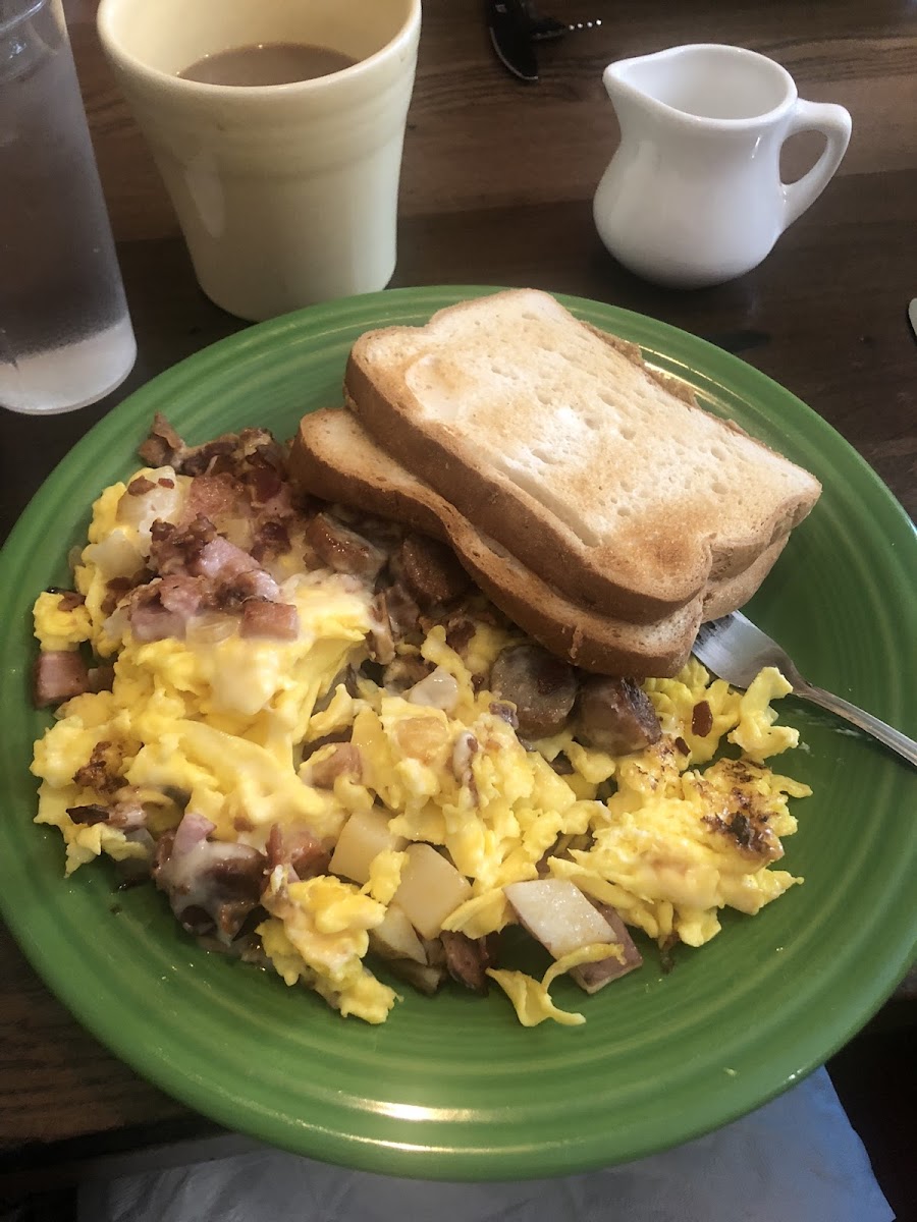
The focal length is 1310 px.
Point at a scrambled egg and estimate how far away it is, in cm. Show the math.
Position in the image: (411, 774)
Endpoints: (68, 701), (790, 878)
Apparent span = √((790 − 68)² + (878 − 701)²) = 743 px
Physical span ≈ 18.5 cm
Depth = focal length × physical span / apparent span = 1310 × 18.5 / 743 = 32.6 cm
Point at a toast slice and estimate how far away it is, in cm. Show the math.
Position in the image: (491, 566)
Endpoints: (293, 448), (690, 650)
Apparent span = √((690 − 293)² + (650 − 448)²) = 445 px
Physical span ≈ 12.2 cm
Depth = focal length × physical span / apparent span = 1310 × 12.2 / 445 = 35.9 cm
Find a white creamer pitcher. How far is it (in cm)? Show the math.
Position in the image: (705, 163)
Endpoints: (640, 275), (769, 60)
Apparent span = √((769 − 640)² + (275 − 60)²) = 251 px
Physical span ≈ 8.1 cm
Depth = focal length × physical span / apparent span = 1310 × 8.1 / 251 = 42.3 cm
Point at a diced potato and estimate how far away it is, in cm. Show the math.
Position in the image: (557, 914)
Endpoints: (505, 886), (615, 941)
Apparent span = √((615 − 505)² + (941 − 886)²) = 123 px
Physical span ≈ 3.0 cm
Depth = focal length × physical span / apparent span = 1310 × 3.0 / 123 = 32.0 cm
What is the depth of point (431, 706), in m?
0.339
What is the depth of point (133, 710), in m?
0.333
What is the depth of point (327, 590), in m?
0.352
